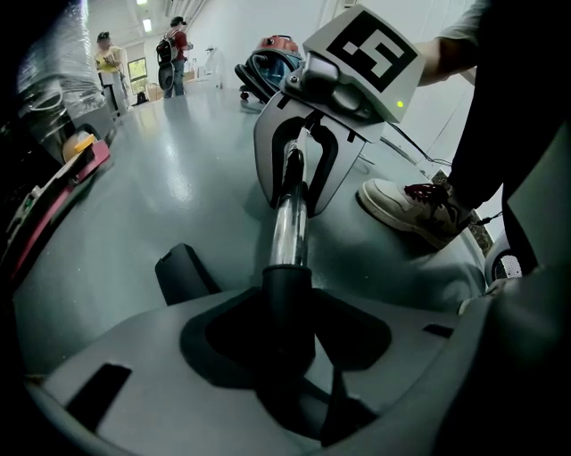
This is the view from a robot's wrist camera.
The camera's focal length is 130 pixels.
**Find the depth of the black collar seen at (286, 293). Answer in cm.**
approx. 9.1 cm

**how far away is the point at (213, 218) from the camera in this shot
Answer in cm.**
approx. 17.2 cm

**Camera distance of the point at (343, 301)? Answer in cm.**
approx. 6.5 cm

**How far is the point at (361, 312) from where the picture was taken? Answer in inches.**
approx. 2.0 in

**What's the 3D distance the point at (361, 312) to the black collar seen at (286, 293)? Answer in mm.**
approx. 54 mm

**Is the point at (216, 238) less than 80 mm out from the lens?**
no

